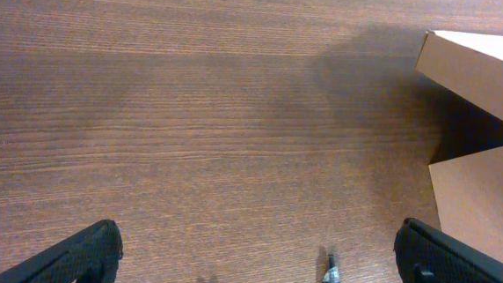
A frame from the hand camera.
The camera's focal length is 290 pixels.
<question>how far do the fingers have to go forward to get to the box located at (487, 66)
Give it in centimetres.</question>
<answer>approx. 14.4 centimetres</answer>
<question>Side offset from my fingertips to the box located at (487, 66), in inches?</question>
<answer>right by 6.7 inches</answer>
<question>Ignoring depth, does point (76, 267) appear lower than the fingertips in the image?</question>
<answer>yes</answer>
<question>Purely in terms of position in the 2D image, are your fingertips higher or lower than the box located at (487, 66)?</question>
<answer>lower</answer>
